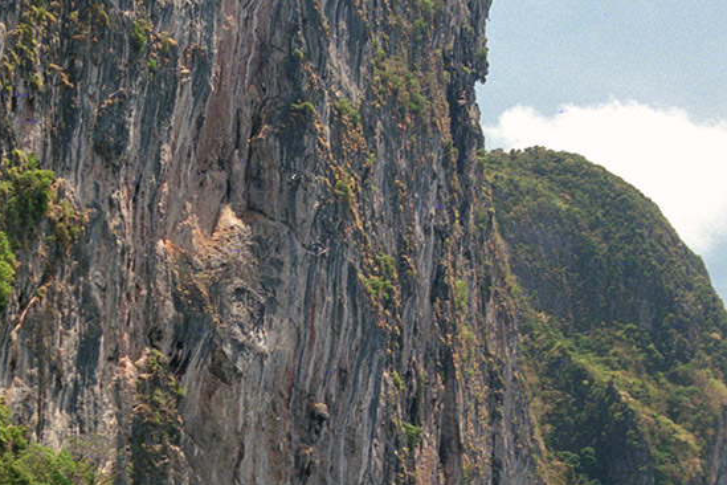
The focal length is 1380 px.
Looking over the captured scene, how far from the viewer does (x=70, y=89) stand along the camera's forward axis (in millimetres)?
49211

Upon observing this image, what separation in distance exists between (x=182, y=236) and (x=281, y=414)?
932cm

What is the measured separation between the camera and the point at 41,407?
4614 centimetres

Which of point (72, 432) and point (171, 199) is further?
point (171, 199)

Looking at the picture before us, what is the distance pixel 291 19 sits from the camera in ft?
214

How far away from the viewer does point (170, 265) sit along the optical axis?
5619 cm

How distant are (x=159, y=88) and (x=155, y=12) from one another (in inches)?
119

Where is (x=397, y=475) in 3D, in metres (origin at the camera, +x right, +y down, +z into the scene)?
(1.79, 12.03, 71.18)

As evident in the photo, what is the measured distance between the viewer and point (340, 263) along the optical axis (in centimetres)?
6629

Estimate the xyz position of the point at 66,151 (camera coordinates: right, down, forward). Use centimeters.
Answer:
(-1059, -327, 4877)

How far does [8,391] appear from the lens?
4456 cm

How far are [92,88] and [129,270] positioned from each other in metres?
7.12

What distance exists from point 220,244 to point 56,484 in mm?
19274

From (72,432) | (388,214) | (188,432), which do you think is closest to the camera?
(72,432)

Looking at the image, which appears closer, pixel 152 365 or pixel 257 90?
pixel 152 365

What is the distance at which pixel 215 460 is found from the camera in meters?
56.7

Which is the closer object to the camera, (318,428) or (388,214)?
(318,428)

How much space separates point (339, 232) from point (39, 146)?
22036 mm

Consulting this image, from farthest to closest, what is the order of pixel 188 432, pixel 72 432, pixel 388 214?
pixel 388 214
pixel 188 432
pixel 72 432

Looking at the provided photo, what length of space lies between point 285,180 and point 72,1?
52.8 ft

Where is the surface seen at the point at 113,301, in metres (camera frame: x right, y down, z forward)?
(-9.37, 2.18, 51.01)

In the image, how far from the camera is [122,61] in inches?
2052

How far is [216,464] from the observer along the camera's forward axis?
186 ft
